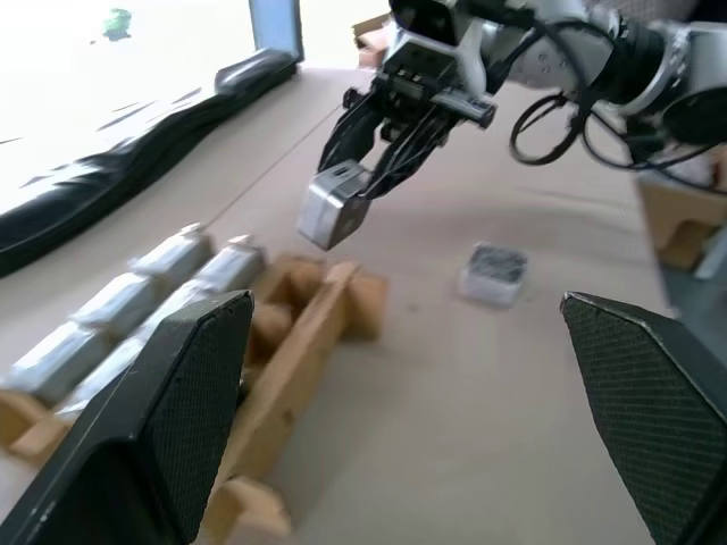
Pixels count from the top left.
Q: I need the actual distance from the point at [468, 326] to the point at [232, 283], not the on-screen one. (in centimeters) Just the number.
A: 15.6
Q: What is the distance between the camera and the point at [433, 74]? (in centimeters) Just the number.
A: 26.2
Q: Find the depth of the point at [320, 276]. (in centimeters) Just the number.
A: 29.6
Q: Which is nearest the camera out of the point at [645, 337] and the point at [468, 326]?
A: point at [645, 337]
Q: I need to know which of the point at [169, 525] and the point at [398, 101] is farther from the camera.
A: point at [398, 101]
Q: Tell me the distance between the camera and the point at [232, 283]. (in centimeters) Just the number.
A: 27.8
